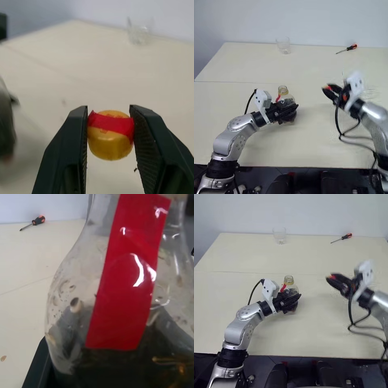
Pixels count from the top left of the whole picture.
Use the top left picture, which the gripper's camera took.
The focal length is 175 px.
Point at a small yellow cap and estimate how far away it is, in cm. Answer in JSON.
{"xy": [110, 136], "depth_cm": 8.0}
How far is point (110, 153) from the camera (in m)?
0.081
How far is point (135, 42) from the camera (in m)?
0.549
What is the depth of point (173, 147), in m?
0.063
